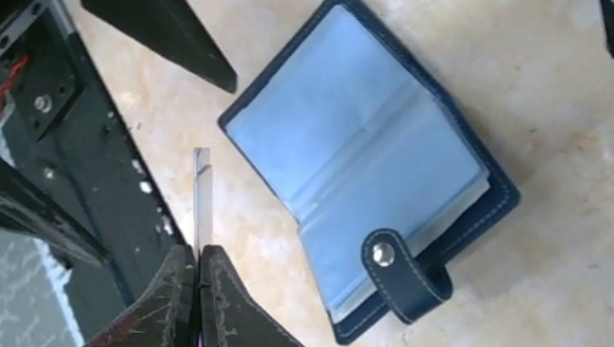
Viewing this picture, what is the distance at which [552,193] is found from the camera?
11.01 inches

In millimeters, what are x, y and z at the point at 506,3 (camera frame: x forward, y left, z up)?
(291, -87, 76)

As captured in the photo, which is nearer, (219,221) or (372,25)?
(372,25)

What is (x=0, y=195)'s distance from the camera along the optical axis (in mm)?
179

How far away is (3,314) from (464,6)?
1.382 ft

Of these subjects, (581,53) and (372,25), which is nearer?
(581,53)

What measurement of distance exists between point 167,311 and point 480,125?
8.90 inches

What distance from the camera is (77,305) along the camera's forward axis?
0.438 metres

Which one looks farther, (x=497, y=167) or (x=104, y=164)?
(x=104, y=164)

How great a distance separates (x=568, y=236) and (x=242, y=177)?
0.572 feet

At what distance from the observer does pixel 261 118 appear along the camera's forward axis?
1.134 feet

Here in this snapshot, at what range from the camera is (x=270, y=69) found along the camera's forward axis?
0.348 meters

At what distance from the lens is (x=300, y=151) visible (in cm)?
33.5

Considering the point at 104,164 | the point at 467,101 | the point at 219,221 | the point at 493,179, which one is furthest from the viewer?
the point at 104,164

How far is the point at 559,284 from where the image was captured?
0.278m

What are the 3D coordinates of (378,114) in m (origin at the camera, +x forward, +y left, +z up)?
(0.312, -0.033, 0.029)

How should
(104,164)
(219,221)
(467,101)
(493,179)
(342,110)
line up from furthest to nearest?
(104,164) > (219,221) > (342,110) > (467,101) > (493,179)

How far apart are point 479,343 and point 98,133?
288 millimetres

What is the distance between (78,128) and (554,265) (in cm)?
33.0

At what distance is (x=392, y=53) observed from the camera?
31.0cm

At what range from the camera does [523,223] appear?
0.938 feet

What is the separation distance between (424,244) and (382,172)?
0.044 m

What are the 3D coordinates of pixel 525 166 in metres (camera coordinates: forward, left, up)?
(0.286, -0.093, 0.003)
